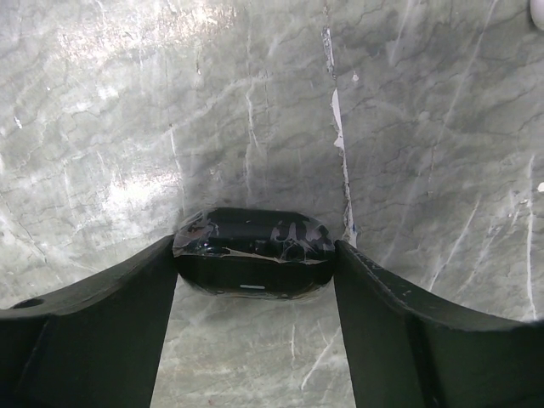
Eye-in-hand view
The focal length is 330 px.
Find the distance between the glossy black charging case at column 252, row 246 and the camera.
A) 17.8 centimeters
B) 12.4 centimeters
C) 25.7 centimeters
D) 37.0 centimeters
B)
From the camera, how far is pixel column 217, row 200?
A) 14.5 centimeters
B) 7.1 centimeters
A)
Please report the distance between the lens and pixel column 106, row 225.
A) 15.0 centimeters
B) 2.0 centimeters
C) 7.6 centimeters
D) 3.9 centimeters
A)
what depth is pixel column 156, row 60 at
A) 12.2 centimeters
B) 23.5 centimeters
A)
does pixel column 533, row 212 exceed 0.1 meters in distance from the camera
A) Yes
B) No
A)
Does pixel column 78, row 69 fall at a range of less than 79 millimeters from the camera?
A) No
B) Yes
A)
